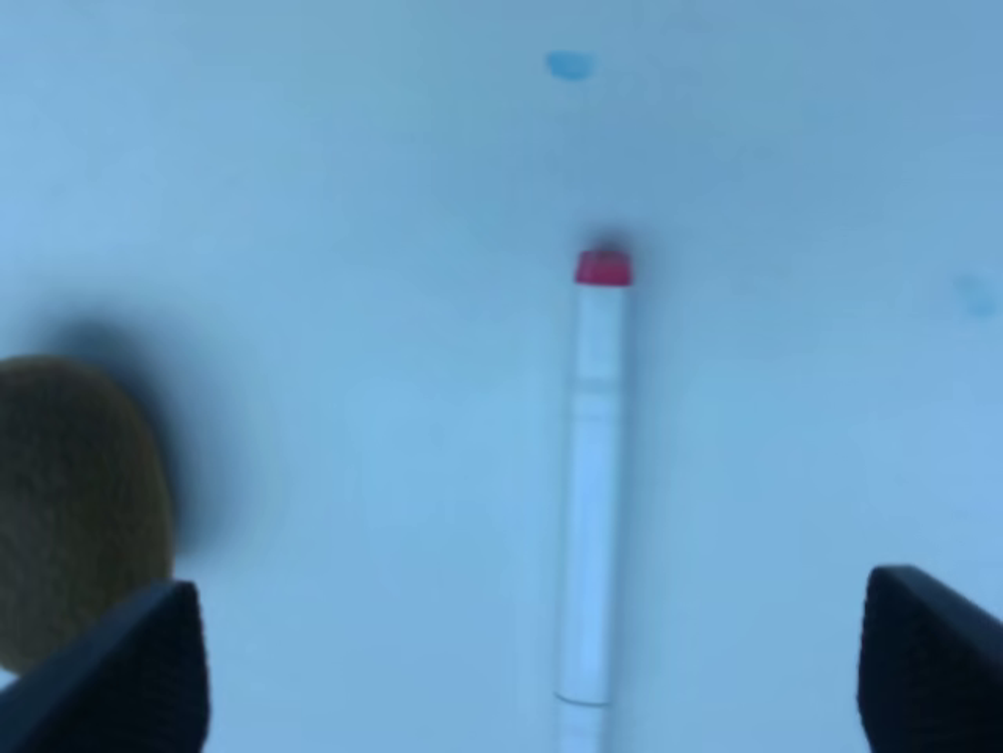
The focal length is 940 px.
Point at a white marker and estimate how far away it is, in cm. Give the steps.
Position in the image: (604, 281)
Endpoints: (568, 499), (620, 502)
Span in the image = sqrt((620 - 568)**2 + (502 - 499)**2) = 52 px
Actual span ~ 1.4 cm
Distance = focal length * actual span / span in the image = 940 * 1.4 / 52 = 25.3 cm
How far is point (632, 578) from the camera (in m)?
0.267
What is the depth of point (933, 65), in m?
0.219
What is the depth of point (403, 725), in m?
0.289
